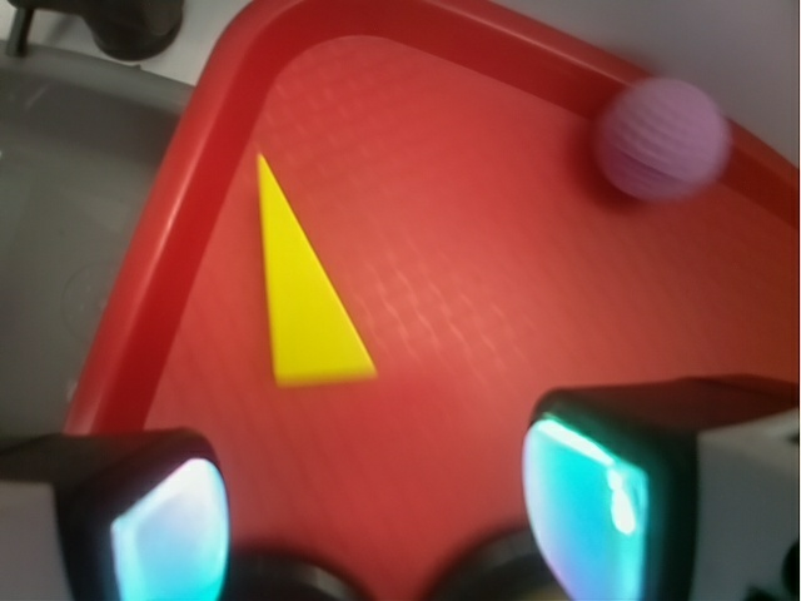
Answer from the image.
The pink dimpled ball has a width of 4 cm.
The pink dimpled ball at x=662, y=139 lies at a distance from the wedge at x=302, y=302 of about 12 cm.
